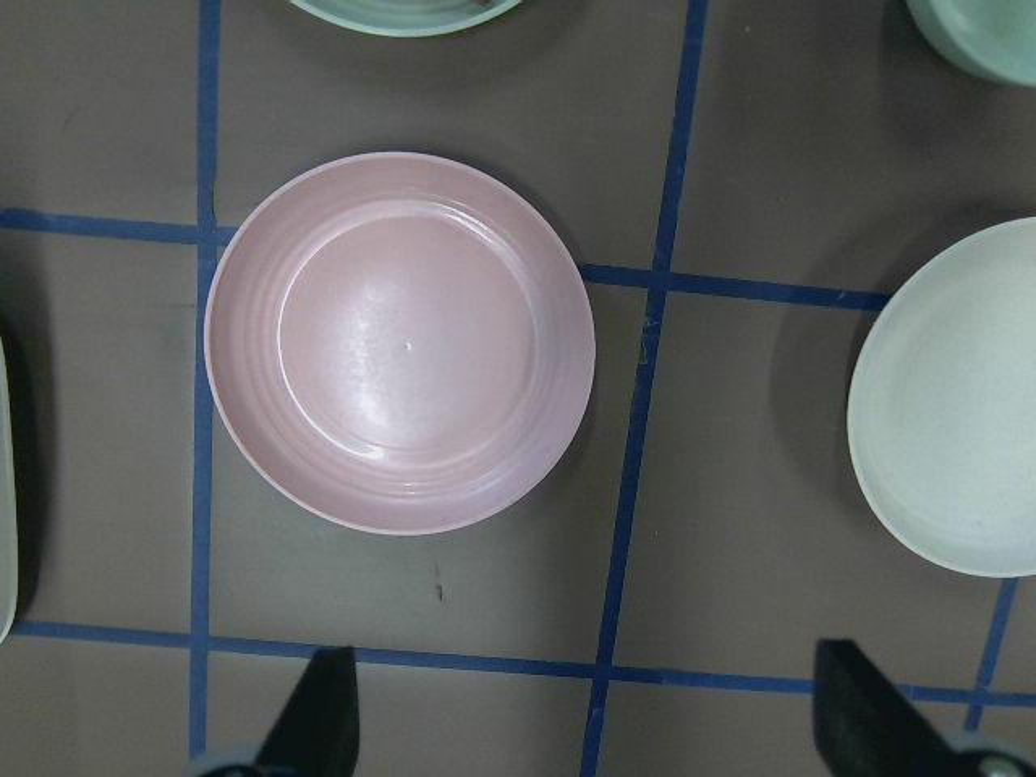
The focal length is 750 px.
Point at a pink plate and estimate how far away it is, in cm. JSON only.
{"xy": [400, 324], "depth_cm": 41.2}
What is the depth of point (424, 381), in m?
0.420
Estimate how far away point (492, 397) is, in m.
0.424
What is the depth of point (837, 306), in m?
0.418
